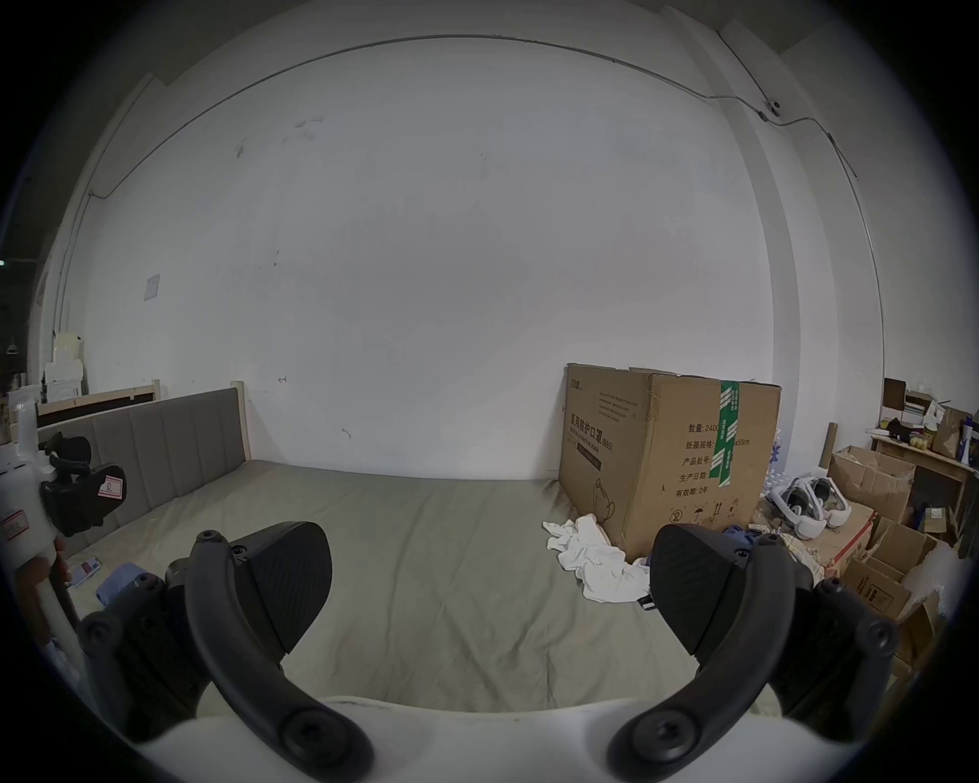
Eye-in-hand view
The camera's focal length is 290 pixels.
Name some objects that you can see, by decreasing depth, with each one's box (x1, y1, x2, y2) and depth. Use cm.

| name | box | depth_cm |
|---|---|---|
| white cloth | [542, 514, 649, 603] | 64.0 |
| large brown cardboard box | [559, 364, 781, 562] | 57.6 |

